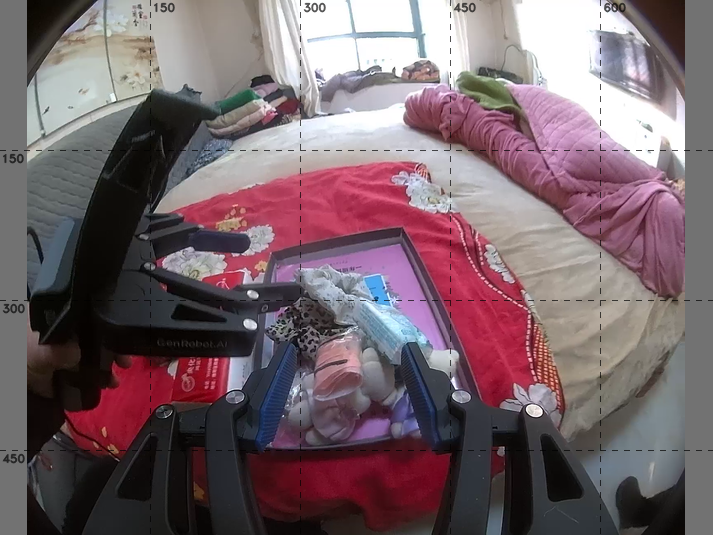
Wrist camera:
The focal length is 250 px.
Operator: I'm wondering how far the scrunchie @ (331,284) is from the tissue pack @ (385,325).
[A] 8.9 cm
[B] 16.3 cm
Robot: [A] 8.9 cm
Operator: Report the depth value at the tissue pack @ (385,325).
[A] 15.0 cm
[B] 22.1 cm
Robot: [B] 22.1 cm
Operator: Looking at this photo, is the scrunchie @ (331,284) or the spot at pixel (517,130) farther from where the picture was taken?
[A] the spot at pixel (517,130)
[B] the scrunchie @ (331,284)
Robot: [A] the spot at pixel (517,130)
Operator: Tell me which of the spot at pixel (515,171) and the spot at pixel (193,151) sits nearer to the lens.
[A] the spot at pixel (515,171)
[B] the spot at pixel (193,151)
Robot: [A] the spot at pixel (515,171)
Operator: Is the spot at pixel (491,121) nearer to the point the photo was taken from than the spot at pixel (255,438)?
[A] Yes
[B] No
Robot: [B] No
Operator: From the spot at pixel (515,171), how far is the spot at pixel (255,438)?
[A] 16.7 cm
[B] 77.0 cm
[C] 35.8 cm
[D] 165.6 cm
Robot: [B] 77.0 cm
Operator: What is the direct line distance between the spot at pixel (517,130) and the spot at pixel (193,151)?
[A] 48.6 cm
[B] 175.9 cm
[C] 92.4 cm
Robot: [B] 175.9 cm
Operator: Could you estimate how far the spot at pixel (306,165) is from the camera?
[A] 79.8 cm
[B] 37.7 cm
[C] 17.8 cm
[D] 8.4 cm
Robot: [A] 79.8 cm
